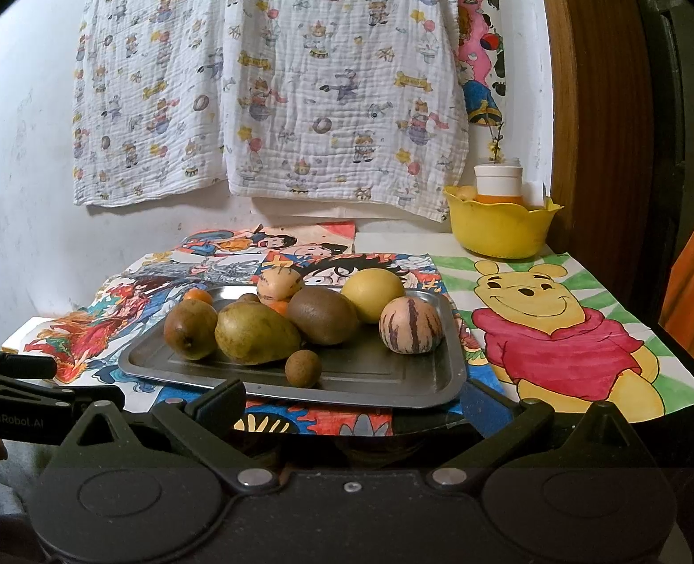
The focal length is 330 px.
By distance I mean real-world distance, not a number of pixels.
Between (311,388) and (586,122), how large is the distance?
0.59m

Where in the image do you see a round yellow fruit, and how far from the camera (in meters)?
(374, 295), 0.307 meters

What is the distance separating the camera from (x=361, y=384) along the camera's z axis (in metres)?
0.24

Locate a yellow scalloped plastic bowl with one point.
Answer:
[500, 230]

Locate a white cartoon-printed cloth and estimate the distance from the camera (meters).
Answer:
(270, 106), 0.562 meters

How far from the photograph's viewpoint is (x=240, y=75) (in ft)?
1.69

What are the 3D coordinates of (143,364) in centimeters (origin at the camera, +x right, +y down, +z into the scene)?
(-19.5, 7.6, 26.7)

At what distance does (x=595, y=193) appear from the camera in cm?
45.4

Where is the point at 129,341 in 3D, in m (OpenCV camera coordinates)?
(-0.245, 0.063, 0.310)

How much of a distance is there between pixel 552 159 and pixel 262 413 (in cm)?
63.5

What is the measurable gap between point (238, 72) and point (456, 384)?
0.62 meters

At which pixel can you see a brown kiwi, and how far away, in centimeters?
(322, 315), 27.7 centimeters

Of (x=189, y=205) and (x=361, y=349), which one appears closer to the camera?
(x=361, y=349)

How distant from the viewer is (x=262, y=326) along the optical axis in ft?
0.82

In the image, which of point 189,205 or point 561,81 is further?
point 189,205

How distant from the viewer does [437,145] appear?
566 millimetres

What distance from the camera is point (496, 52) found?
0.50 m

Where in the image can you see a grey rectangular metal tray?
(393, 373)

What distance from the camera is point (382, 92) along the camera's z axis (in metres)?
0.55

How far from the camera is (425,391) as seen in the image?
0.23 m

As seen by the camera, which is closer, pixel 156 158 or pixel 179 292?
pixel 179 292

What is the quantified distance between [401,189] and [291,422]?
1.661ft

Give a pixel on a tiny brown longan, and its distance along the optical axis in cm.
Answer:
(303, 368), 22.9 cm
